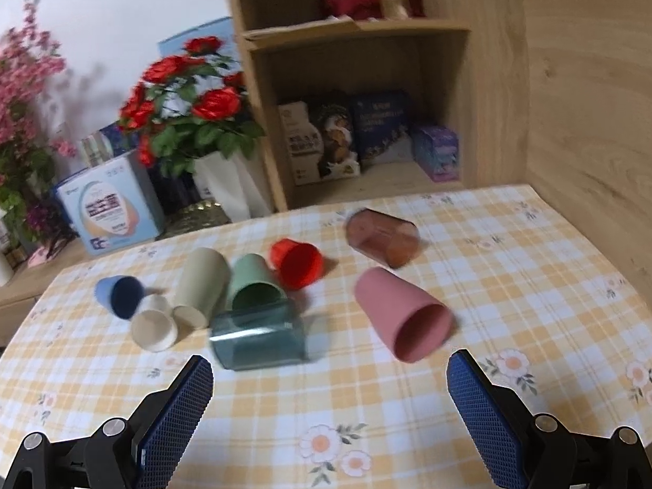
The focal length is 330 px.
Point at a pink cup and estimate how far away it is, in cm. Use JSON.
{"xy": [406, 313], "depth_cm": 29.2}
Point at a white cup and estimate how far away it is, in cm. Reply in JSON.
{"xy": [153, 324], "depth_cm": 38.9}
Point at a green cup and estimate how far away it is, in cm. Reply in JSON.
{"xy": [254, 287], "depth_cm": 39.6}
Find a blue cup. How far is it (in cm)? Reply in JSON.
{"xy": [117, 293], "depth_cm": 44.4}
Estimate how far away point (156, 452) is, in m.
0.07
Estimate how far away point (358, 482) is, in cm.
23.4
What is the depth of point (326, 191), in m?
0.78
